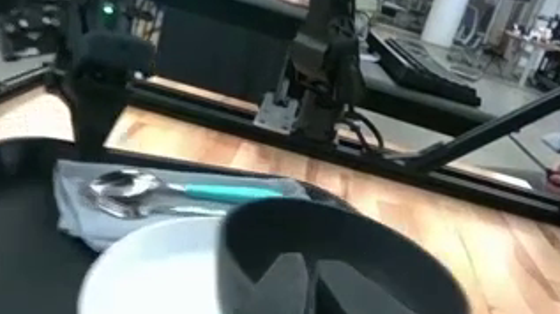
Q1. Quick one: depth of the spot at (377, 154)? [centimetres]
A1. About 75.5cm.

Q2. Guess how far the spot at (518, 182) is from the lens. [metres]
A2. Somewhere near 0.797m.

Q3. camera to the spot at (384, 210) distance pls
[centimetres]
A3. 64.4cm, roughly.

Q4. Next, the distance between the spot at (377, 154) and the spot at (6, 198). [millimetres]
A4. approx 463mm

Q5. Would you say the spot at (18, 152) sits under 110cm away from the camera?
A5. Yes

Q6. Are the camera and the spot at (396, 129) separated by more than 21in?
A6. Yes

